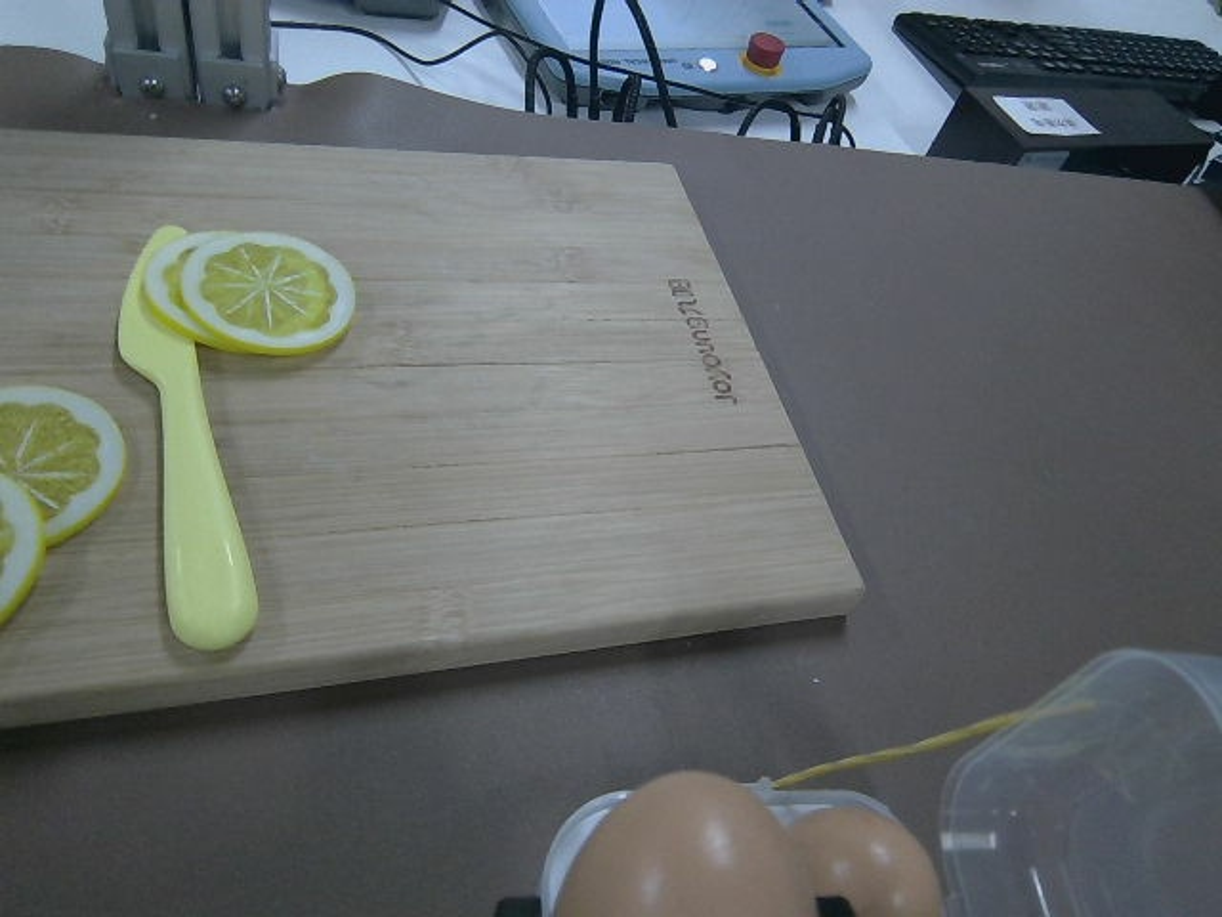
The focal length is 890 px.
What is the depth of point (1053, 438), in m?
0.40
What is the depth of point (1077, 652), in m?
0.33
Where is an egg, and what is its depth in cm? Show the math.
Position in the image: (690, 849)
Edges: (583, 844), (795, 844)
Size in pixels = 795 - 583 = 212 px
True size ≈ 3.8 cm
Distance from the camera = focal length * true size / size in pixels = 890 * 3.8 / 212 = 16.0 cm
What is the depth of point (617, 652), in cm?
28.5
